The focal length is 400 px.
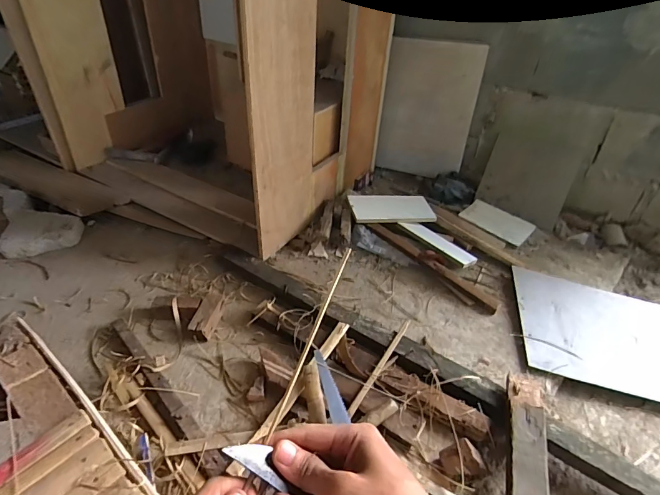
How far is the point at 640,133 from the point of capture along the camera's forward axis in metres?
1.29

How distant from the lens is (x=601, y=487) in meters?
0.80

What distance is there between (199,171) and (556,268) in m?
1.35

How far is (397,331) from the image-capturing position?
100.0 centimetres

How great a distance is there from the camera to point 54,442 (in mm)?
406

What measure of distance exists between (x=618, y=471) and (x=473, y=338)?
373mm

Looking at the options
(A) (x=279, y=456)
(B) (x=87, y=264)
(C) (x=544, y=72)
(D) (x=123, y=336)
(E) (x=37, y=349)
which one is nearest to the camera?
(A) (x=279, y=456)

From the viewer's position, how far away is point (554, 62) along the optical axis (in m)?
1.30

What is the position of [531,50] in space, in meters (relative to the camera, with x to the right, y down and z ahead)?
(0.664, -0.649, 1.305)

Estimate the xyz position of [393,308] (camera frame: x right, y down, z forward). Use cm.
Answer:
(17.9, 17.1, 110.9)

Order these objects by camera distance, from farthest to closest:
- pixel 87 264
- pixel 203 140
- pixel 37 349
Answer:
1. pixel 203 140
2. pixel 87 264
3. pixel 37 349

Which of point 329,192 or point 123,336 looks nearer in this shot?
point 123,336

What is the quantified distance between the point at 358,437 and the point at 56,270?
1.21 metres

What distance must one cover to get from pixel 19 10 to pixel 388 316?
4.630 ft

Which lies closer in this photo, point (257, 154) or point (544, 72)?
point (257, 154)

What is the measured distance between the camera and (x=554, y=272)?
1245 millimetres

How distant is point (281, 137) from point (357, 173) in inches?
21.62

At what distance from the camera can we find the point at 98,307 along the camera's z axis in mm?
1057

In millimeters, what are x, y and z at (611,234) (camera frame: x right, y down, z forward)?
(1003, -46, 1413)

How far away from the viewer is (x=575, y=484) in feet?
2.67

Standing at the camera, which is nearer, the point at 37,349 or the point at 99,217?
the point at 37,349

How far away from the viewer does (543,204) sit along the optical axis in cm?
145.1

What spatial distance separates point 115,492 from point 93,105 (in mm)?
1454
